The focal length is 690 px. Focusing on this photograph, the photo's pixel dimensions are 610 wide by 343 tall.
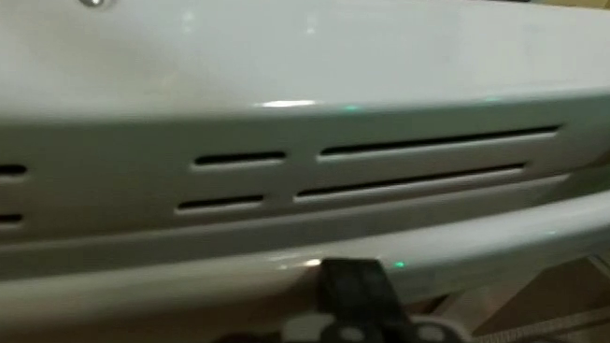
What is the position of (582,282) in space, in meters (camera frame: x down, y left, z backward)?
(0.229, -0.557, -1.455)

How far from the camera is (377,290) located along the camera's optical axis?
14.9 cm

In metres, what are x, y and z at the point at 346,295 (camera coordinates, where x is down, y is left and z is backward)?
(0.026, -0.009, -0.146)

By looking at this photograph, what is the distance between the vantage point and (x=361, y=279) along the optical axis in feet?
0.502

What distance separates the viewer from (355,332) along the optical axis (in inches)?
4.97

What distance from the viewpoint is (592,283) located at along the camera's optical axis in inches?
57.87

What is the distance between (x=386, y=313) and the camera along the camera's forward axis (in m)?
0.140

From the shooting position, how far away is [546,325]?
51.12 inches

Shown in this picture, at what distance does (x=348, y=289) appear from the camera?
14.9cm

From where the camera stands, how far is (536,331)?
4.195 ft

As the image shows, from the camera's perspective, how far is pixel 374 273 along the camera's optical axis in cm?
15.8
